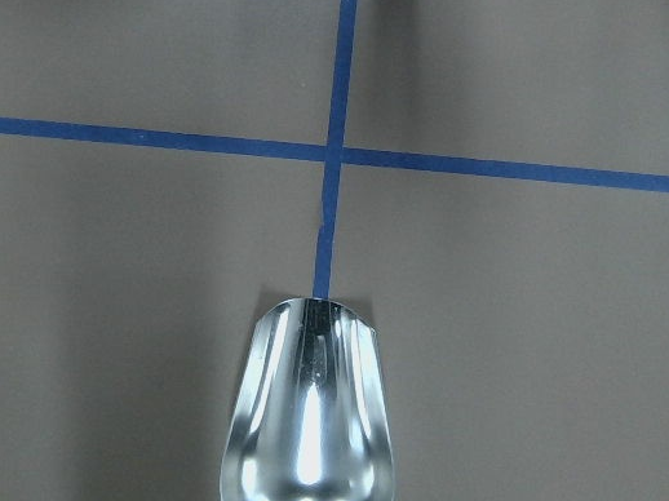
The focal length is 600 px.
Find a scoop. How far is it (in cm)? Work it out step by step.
Location: (306, 477)
Edge pixels: (231, 420), (386, 420)
Size in the image = 386 − 231 = 155 px
True size ≈ 9.1 cm
Distance = focal length × true size ÷ size in the image = 600 × 9.1 ÷ 155 = 35.2 cm
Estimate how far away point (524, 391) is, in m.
0.372
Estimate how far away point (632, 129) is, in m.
0.369
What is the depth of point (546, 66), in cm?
36.8
